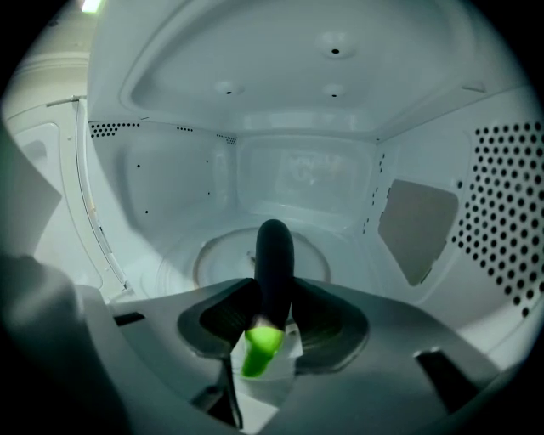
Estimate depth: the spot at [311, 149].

Roughly 217 mm from the viewpoint.

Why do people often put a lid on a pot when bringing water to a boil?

A lid traps heat and steam, so the water boils sooner.

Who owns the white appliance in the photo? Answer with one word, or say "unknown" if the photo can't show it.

Unknown

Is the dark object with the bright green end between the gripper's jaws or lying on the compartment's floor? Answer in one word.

Between

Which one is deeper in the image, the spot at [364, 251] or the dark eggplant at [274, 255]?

The spot at [364, 251] lies farther out.

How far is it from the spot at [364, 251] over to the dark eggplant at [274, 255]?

Somewhere around 148 mm.

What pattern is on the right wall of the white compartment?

It has a cluster of small dark round holes.

